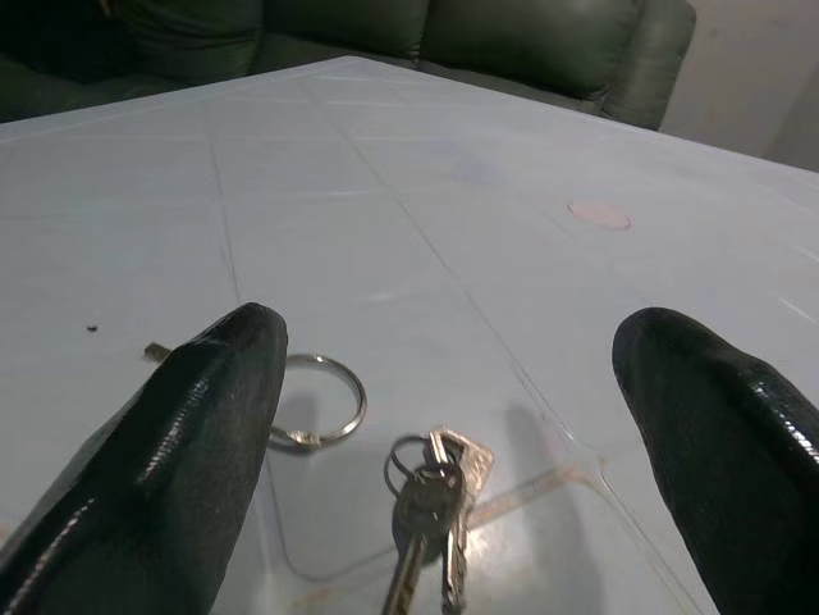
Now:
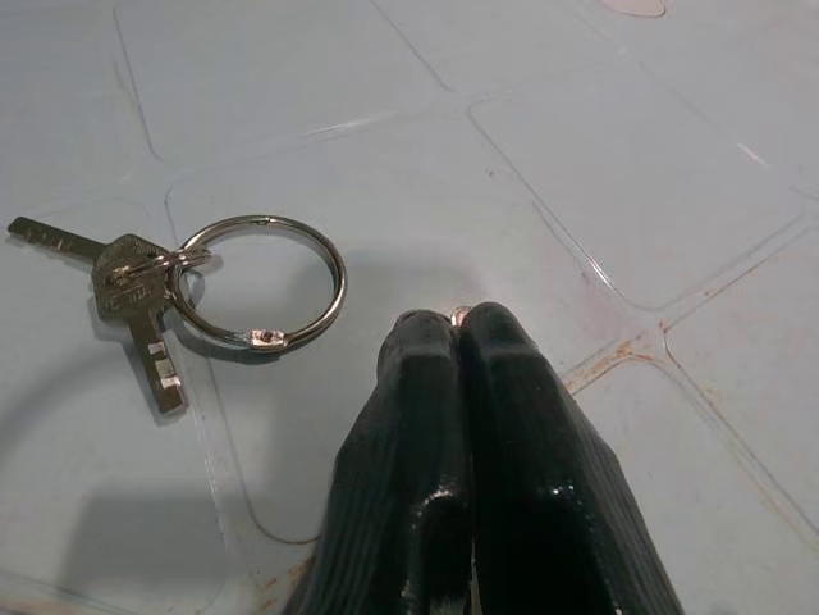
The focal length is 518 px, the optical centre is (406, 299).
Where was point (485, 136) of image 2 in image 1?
[478, 311]
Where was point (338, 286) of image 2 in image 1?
[359, 408]
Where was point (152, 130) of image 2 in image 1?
[243, 292]
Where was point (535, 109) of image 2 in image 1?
[518, 294]
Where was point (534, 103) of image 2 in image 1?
[517, 289]
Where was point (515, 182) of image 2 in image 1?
[497, 345]
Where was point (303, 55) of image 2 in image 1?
[351, 247]
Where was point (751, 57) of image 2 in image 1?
[698, 263]
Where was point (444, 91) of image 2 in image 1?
[450, 277]
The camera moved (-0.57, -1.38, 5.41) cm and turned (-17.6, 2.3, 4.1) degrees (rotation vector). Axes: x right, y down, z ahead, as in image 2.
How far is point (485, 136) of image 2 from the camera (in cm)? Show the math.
Same point in image 1: (478, 311)
Lens distortion: small
With the camera's turn undone = (478, 311) rotated by (17.6, -2.3, -4.1) degrees = (454, 144)
Parallax in x = 454 - 485 = -31 px
Pixels from centre = 454 - 406 = 48 px
Depth = (focal length * move right - pixels from centre * move ahead) / parallax = (518 * (-0.57) - 48 * 5.41) / (-31) = (-295.26 - 259.68) / (-31) = -554.94 / (-31) = 17.9 cm
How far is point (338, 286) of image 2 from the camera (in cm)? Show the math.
Same point in image 1: (359, 408)
Lens distortion: small
With the camera's turn undone = (359, 408) rotated by (17.6, -2.3, -4.1) degrees = (341, 251)
Parallax in y = 251 - 286 = -35 px
Pixels from centre = 251 - 299 = -48 px
Depth = (focal length * move down - pixels from centre * move ahead) / parallax = (518 * (-1.38) - (-48) * 5.41) / (-35) = (-714.84 - (-259.68)) / (-35) = -455.16 / (-35) = 13.0 cm
